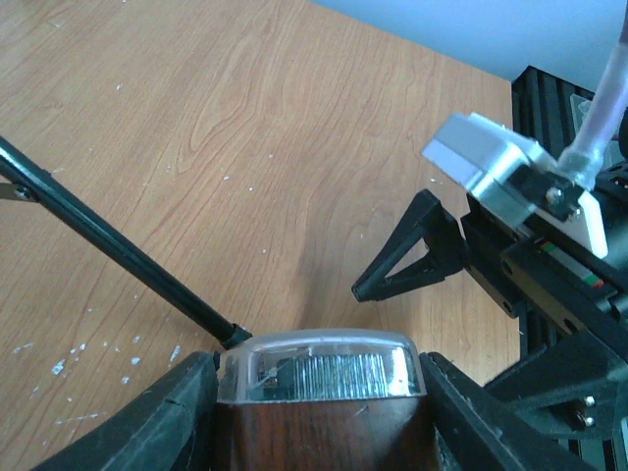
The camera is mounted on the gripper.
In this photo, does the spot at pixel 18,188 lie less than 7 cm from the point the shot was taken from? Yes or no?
no
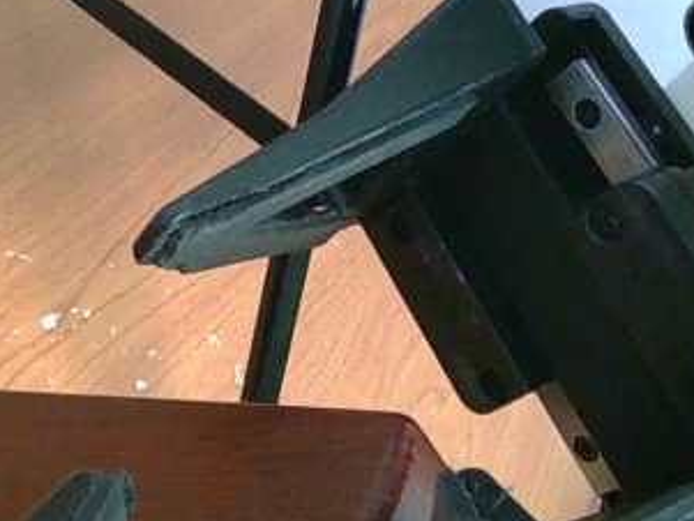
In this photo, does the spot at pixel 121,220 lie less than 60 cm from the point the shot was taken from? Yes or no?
yes
